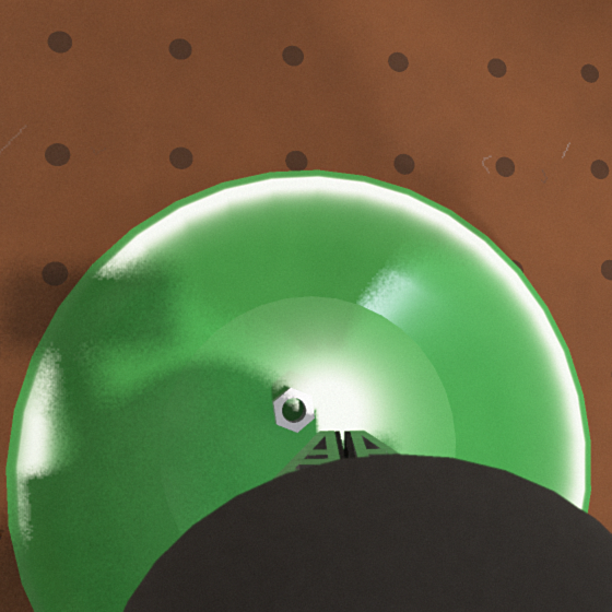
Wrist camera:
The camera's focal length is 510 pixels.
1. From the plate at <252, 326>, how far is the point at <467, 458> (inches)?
3.5 in
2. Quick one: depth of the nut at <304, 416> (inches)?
6.7 in
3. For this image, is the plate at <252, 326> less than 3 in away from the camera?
no
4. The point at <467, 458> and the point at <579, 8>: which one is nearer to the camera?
the point at <467, 458>
